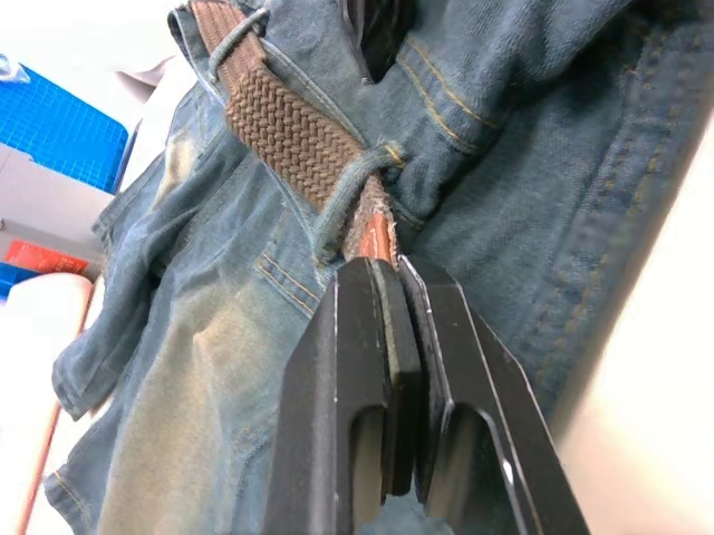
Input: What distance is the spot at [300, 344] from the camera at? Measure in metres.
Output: 0.067 metres
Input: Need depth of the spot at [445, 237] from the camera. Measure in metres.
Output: 0.124 metres
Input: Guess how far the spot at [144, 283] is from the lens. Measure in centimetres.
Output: 29.6 centimetres
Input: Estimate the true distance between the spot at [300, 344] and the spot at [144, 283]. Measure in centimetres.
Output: 26.6 centimetres
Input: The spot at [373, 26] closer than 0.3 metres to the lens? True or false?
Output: true
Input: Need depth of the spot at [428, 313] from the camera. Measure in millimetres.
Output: 69 millimetres
